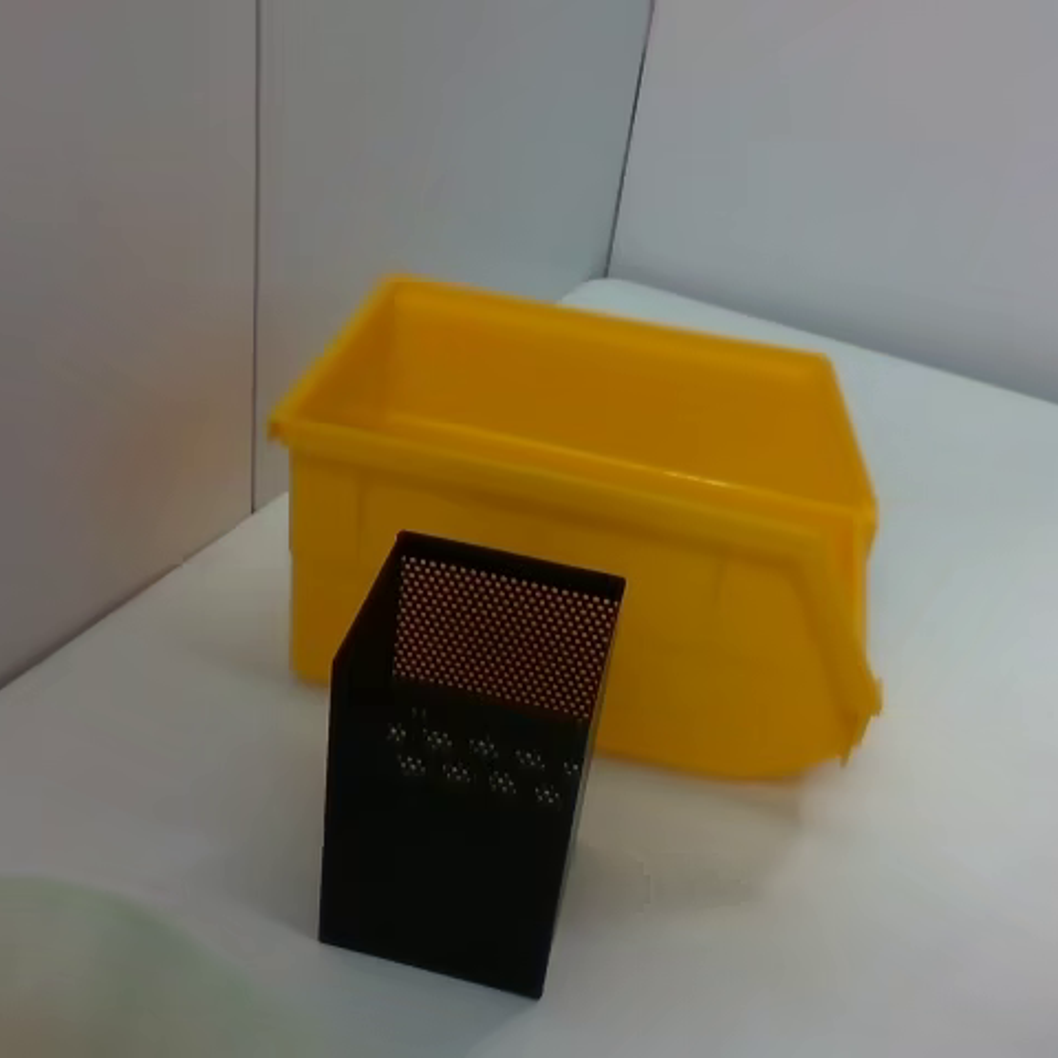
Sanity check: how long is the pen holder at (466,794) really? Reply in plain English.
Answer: Based on the photo, the length of the pen holder at (466,794) is estimated at 130 mm.
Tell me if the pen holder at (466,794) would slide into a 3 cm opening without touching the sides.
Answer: nope
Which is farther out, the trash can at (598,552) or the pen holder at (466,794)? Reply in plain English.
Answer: Depth comparison of the trash can at (598,552) and the pen holder at (466,794): the farther is the trash can.
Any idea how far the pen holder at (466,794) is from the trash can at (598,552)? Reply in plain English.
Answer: Taking depth into account, the pen holder at (466,794) and the trash can at (598,552) are 111 mm apart.
